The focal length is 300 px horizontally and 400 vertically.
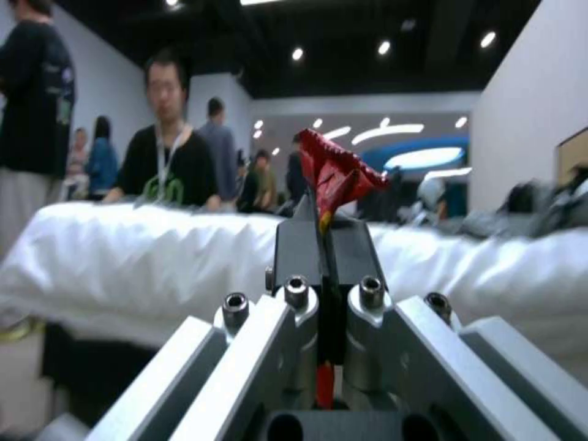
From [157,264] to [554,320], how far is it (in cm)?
64.4

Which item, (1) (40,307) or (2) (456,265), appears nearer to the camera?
(2) (456,265)

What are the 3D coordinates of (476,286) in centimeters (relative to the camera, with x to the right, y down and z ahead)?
(25.7, 6.9, 41.7)

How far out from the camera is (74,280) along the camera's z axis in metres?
0.647

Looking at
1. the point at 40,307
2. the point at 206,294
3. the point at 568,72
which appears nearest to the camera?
the point at 206,294

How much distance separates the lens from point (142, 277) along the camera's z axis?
1.929 feet

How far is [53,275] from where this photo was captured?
2.167 feet

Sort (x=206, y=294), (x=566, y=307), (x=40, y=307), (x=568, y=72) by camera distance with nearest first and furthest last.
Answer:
(x=566, y=307) → (x=206, y=294) → (x=40, y=307) → (x=568, y=72)

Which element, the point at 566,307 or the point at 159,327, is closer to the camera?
the point at 566,307

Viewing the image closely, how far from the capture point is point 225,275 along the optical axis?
0.550 meters

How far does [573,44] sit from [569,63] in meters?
0.090

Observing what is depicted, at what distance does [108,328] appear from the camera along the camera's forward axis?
64.9 centimetres

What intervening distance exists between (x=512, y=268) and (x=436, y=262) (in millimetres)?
96

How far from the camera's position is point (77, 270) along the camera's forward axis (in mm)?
647

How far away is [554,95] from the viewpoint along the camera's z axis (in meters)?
2.214

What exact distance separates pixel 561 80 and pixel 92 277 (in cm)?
294.3

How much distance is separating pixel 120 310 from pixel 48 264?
0.216 metres

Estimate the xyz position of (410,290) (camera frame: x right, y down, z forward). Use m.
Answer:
(0.175, 0.078, 0.449)

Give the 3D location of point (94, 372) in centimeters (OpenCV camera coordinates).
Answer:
(-50.0, 28.3, 73.8)

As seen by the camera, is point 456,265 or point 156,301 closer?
point 456,265

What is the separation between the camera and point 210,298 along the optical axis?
551mm

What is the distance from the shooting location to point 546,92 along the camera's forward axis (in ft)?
7.646

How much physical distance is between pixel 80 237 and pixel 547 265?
863mm
